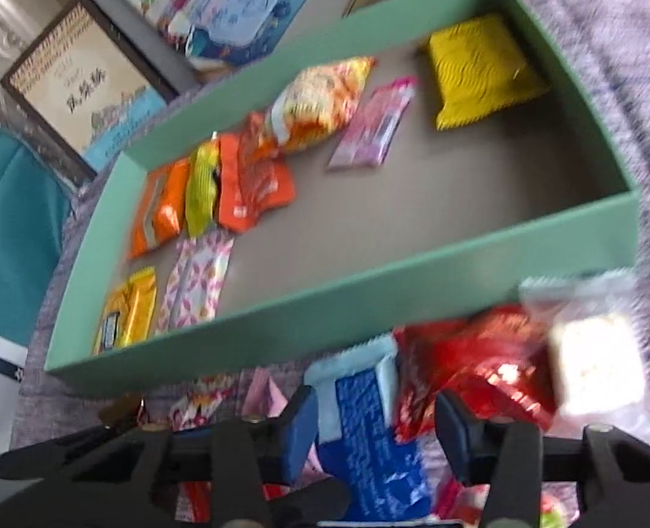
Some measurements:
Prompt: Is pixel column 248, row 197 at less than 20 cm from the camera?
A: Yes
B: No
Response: B

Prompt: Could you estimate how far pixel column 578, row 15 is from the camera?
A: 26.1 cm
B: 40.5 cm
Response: A

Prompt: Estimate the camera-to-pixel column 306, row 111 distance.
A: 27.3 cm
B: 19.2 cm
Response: A

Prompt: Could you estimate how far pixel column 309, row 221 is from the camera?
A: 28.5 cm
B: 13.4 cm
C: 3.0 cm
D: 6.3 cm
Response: A

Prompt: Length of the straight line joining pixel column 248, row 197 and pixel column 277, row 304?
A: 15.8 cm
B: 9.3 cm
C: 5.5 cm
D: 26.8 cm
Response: A

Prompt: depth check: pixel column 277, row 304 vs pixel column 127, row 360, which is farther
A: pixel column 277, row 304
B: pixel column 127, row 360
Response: B

